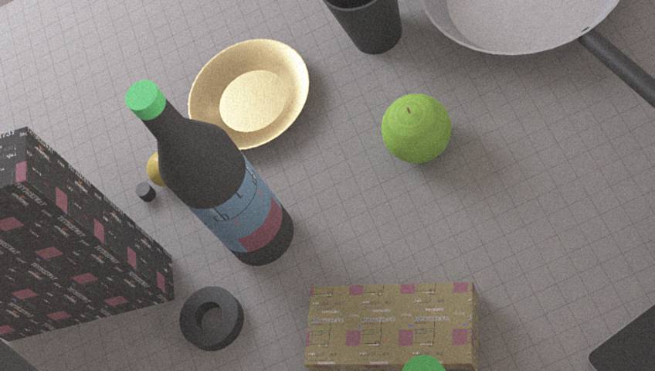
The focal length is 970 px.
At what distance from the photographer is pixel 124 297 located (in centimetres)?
105.2

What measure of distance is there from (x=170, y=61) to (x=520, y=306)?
55.2 cm

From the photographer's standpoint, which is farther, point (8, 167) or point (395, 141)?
point (395, 141)

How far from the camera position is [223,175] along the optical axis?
0.907 metres

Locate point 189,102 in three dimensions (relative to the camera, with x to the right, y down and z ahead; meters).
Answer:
(-0.166, -0.100, 1.167)

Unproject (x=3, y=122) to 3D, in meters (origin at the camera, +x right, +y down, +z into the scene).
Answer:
(-0.424, -0.082, 1.269)

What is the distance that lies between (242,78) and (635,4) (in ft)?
1.519

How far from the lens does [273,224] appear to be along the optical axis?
3.340 ft

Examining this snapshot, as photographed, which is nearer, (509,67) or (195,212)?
(195,212)

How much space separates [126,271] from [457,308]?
1.115 feet

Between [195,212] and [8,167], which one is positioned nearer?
[8,167]

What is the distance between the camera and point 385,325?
3.126 feet

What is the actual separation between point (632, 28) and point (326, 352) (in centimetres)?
48.7

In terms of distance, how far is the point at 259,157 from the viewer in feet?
3.705

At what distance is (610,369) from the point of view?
902 mm

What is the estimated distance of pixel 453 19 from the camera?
3.713 feet

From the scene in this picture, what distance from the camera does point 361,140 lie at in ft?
3.608
